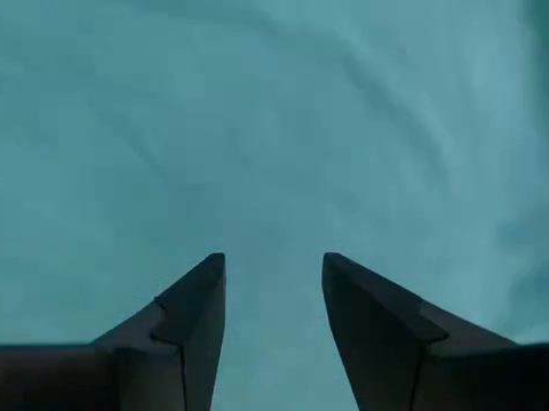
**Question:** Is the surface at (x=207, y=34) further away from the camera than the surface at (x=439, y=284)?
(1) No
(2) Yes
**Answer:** (1)

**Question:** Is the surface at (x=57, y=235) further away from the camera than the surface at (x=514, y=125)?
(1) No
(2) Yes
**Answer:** (1)

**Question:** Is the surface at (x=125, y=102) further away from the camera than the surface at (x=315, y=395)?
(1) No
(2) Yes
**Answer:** (1)

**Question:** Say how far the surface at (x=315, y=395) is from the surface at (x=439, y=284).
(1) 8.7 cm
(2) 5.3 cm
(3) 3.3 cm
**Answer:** (1)

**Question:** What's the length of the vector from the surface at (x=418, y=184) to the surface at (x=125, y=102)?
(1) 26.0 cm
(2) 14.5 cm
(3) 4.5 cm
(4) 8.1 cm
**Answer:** (2)

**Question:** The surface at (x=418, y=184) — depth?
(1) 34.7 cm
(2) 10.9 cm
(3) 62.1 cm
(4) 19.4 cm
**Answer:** (4)

